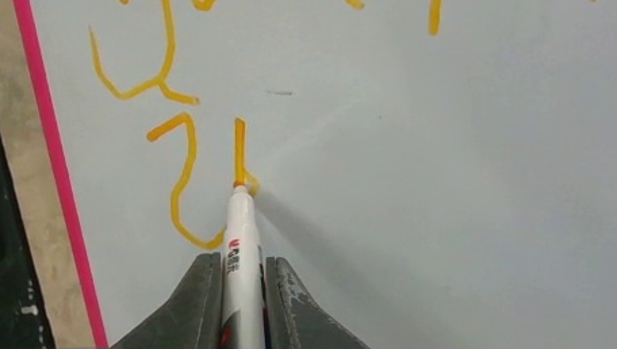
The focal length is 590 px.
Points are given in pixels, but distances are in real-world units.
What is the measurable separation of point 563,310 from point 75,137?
157mm

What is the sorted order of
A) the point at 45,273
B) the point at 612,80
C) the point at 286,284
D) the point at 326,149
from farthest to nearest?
the point at 45,273 > the point at 326,149 > the point at 612,80 > the point at 286,284

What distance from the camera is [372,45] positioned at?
0.16 m

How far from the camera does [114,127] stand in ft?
0.60

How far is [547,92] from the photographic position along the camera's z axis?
15.4 cm

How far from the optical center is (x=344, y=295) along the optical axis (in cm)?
19.0

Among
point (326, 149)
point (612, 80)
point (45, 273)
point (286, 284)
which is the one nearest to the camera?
point (286, 284)

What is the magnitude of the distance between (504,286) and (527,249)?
1.3 cm

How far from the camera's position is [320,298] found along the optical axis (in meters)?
0.19

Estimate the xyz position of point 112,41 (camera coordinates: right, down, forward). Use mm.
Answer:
(-58, -39, 169)

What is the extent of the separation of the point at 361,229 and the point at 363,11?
6.4cm

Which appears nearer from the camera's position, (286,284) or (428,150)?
(286,284)

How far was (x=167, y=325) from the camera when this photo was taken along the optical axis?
9.4 cm

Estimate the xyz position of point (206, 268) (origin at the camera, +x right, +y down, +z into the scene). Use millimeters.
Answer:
(-23, 21, 130)

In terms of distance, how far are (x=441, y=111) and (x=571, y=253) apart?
0.177ft

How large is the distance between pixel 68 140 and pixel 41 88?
0.060 ft

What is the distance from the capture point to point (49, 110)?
0.18 metres

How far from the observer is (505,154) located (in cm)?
16.2

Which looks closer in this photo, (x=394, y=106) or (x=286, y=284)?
(x=286, y=284)

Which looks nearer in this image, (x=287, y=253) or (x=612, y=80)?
(x=612, y=80)

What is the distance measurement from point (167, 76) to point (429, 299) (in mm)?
104

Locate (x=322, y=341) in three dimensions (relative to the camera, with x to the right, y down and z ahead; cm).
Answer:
(0.2, 2.6, 9.1)

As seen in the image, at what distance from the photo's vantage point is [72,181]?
19.4 cm
